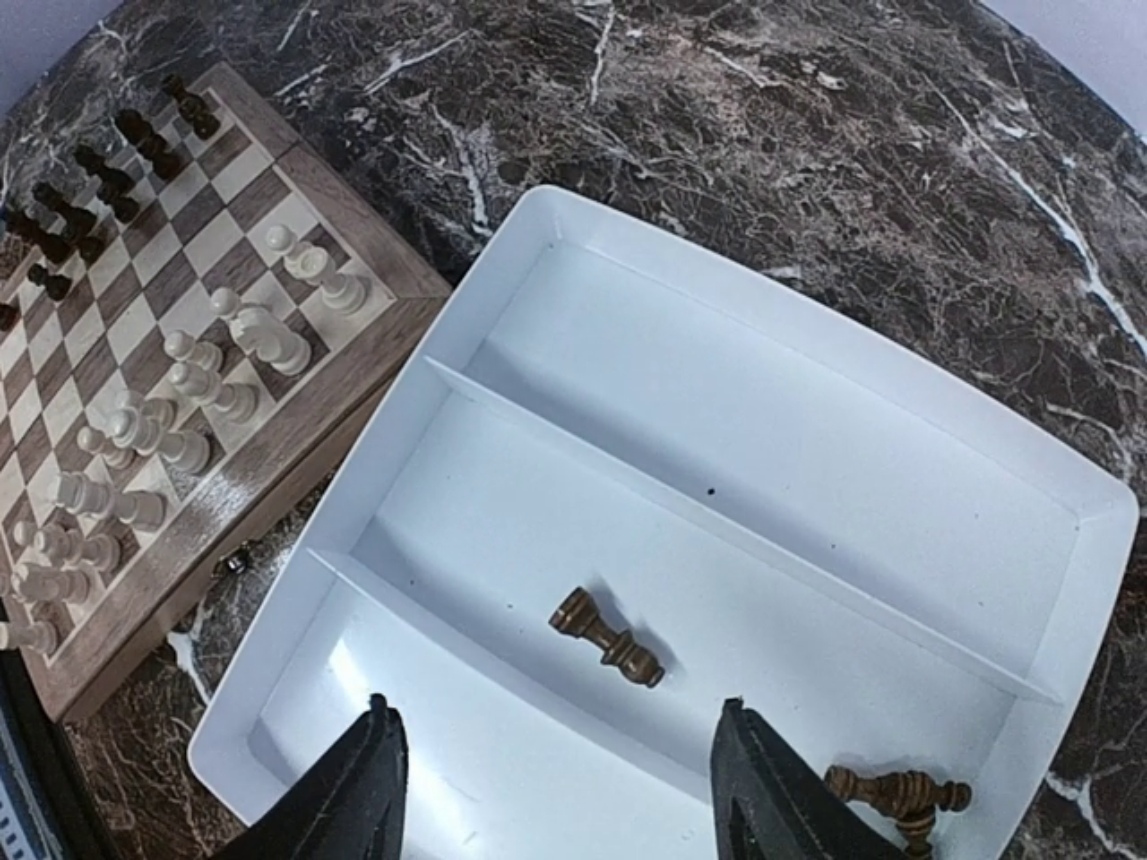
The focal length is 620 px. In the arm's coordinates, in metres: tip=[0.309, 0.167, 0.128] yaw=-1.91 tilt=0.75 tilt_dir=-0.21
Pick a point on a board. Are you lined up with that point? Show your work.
Board: pixel (74, 353)
Spot straight below the gripper: (602, 675)
Error right in the image ≈ -0.275 m
Error up in the image ≈ 0.139 m
Image right, in the arm's axes = (cos(yaw), sin(yaw)) = (cos(-1.91), sin(-1.91)) = (-0.333, -0.943)
Image up, in the arm's axes = (-sin(yaw), cos(yaw)) = (0.943, -0.333)
Move = error right × image right + error up × image up = -0.275 × (-0.333, -0.943) + 0.139 × (0.943, -0.333) = (0.223, 0.213) m
New position = tip + move = (0.309, 0.167) + (0.223, 0.213) = (0.532, 0.380) m
Length of the move = √(0.223² + 0.213²) = 0.308 m
Lined up (within 0.02 m)? 0.308 ≥ 0.02, so no
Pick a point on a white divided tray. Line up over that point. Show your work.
White divided tray: pixel (846, 545)
Spot straight below the gripper: (602, 675)
Error right in the image ≈ 0.090 m
Error up in the image ≈ 0.041 m
Image right, in the arm's axes = (cos(yaw), sin(yaw)) = (cos(-1.91), sin(-1.91)) = (-0.333, -0.943)
Image up, in the arm's axes = (-sin(yaw), cos(yaw)) = (0.943, -0.333)
Move = error right × image right + error up × image up = 0.090 × (-0.333, -0.943) + 0.041 × (0.943, -0.333) = (0.009, -0.099) m
New position = tip + move = (0.309, 0.167) + (0.009, -0.099) = (0.318, 0.068) m
Length of the move = √(0.009² + (-0.099)²) = 0.099 m
Lined up already (within 0.02 m)? 0.099 ≥ 0.02, so no
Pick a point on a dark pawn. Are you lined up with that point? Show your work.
Dark pawn: pixel (90, 160)
Spot straight below the gripper: (602, 675)
Error right in the image ≈ -0.285 m
Error up in the image ≈ 0.254 m
Image right, in the arm's axes = (cos(yaw), sin(yaw)) = (cos(-1.91), sin(-1.91)) = (-0.333, -0.943)
Image up, in the arm's axes = (-sin(yaw), cos(yaw)) = (0.943, -0.333)
Move = error right × image right + error up × image up = -0.285 × (-0.333, -0.943) + 0.254 × (0.943, -0.333) = (0.334, 0.184) m
New position = tip + move = (0.309, 0.167) + (0.334, 0.184) = (0.643, 0.351) m
Length of the move = √(0.334² + 0.184²) = 0.381 m
Lined up (within 0.02 m)? 0.381 ≥ 0.02, so no
